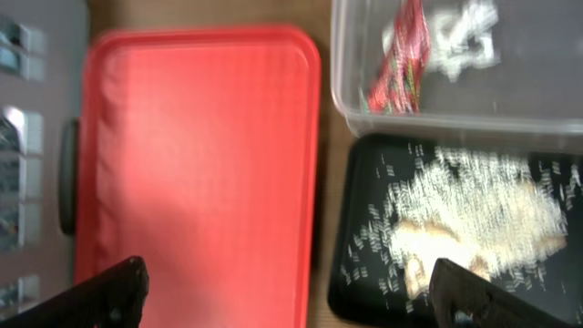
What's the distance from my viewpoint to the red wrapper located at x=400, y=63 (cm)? 26.9
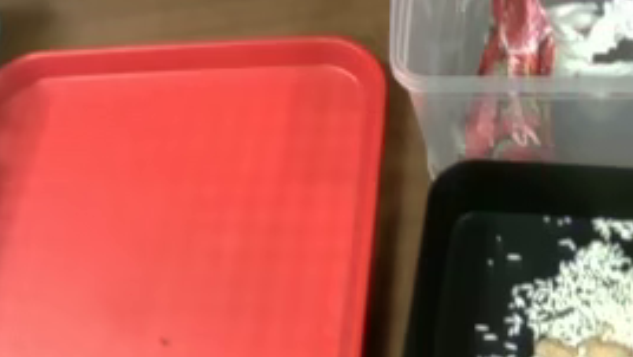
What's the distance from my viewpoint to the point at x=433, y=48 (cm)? 43.9
